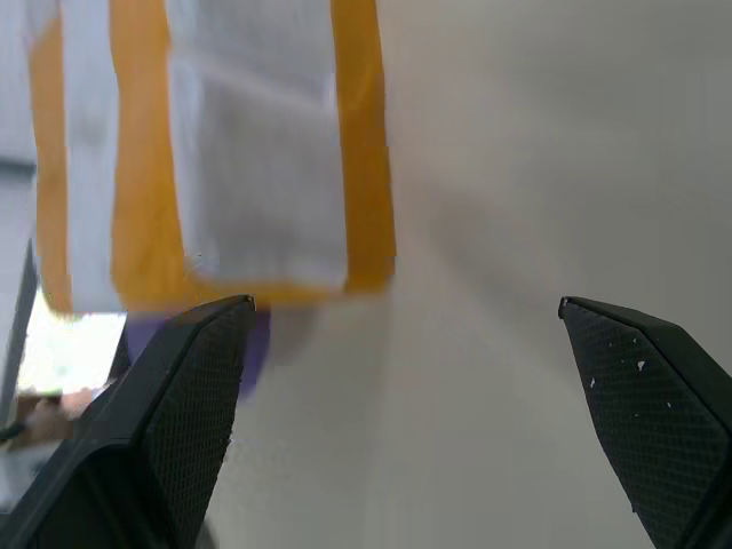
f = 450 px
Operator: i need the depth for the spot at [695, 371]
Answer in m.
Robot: Approx. 0.066 meters
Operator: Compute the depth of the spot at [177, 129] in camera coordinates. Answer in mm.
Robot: Approx. 147 millimeters
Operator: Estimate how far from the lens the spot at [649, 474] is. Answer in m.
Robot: Approx. 0.071 meters
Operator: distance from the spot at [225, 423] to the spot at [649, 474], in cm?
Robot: Approx. 7.2 centimeters
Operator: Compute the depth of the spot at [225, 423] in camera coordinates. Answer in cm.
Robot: Approx. 8.3 centimeters
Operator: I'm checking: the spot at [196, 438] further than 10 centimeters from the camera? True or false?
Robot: False
